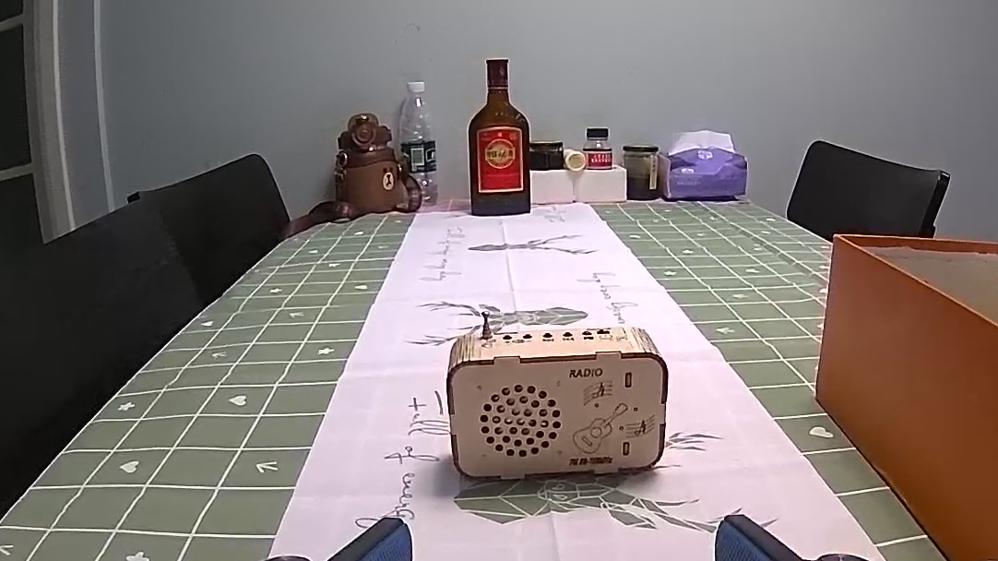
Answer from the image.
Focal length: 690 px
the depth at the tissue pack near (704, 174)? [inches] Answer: 46.3in
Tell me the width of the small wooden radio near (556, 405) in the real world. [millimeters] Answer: 80mm
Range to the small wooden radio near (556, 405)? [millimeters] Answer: 357mm
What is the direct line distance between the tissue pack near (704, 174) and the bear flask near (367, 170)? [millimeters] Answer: 584mm
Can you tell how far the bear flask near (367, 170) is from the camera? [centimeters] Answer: 109.5cm
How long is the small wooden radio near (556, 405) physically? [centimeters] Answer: 11.6cm
